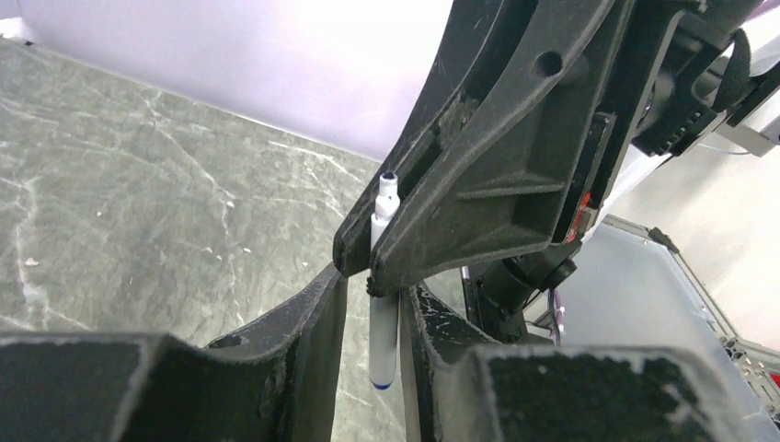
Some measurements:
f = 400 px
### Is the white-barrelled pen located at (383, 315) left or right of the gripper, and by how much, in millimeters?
right: 4 mm

